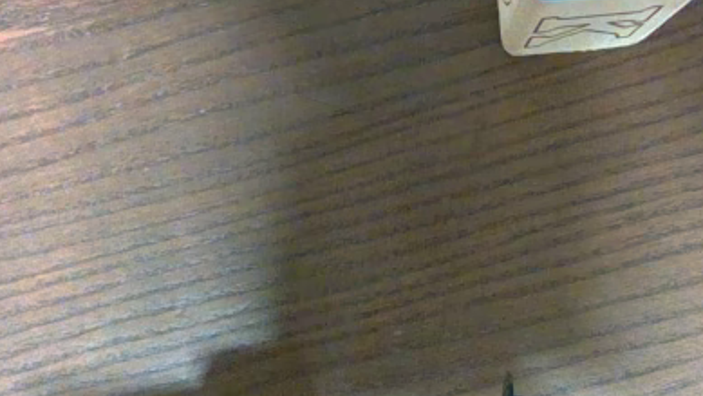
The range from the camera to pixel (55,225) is 12.7 cm.
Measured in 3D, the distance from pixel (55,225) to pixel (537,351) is 10.3 cm.
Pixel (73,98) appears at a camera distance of 12.8 cm.
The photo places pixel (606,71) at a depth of 11.6 cm.
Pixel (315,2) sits 12.3 cm from the camera.
